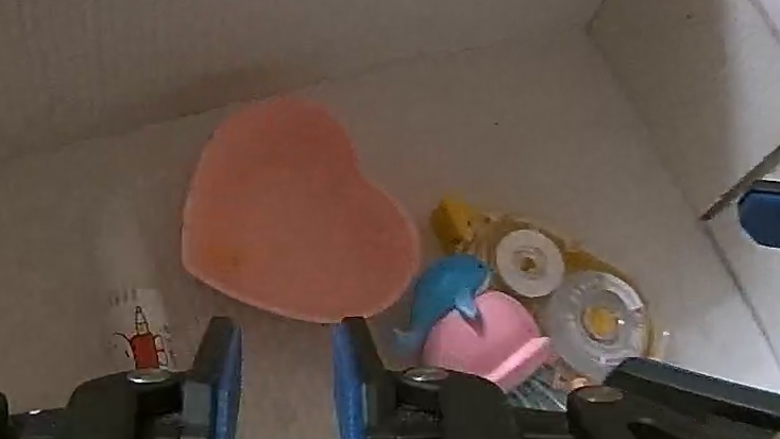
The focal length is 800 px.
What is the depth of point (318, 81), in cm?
27.9
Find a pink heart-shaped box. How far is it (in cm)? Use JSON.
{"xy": [286, 228], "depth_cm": 23.2}
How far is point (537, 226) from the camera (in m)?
0.256
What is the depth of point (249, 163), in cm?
23.8
